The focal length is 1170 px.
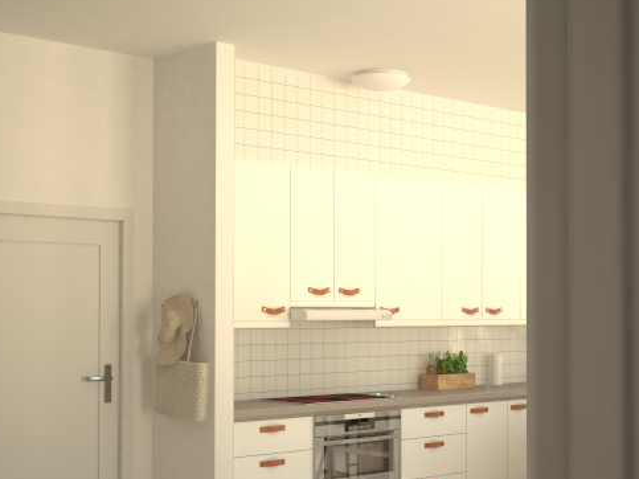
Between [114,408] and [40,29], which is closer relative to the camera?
[40,29]

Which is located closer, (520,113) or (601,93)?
(601,93)

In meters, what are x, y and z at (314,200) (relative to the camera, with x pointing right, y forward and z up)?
(-0.03, 7.10, 0.23)

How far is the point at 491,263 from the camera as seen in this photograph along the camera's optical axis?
8105mm

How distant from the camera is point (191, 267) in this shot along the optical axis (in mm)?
6457

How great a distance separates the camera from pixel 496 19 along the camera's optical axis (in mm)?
5757

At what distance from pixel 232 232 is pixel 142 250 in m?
0.64

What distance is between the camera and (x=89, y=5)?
18.6 ft

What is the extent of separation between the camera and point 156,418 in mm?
6660

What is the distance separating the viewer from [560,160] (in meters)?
1.32

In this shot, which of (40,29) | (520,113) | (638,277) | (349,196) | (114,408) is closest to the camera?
(638,277)

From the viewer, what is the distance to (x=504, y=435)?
7783 millimetres

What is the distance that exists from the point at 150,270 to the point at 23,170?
911 millimetres

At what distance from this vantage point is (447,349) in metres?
8.27

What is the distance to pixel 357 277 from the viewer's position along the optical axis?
7.30 metres

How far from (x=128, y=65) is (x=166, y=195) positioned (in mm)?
753

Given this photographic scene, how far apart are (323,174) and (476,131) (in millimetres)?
1444

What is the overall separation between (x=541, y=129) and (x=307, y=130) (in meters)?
5.79

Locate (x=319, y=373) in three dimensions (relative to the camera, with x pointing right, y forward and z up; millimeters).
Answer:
(2, 7498, -859)

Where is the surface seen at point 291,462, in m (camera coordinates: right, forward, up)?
(-0.16, 6.61, -1.26)

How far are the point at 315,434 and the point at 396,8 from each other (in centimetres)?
251

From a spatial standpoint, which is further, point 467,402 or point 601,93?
point 467,402

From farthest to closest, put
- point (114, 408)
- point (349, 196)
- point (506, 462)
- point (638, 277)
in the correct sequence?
point (506, 462) > point (349, 196) > point (114, 408) > point (638, 277)
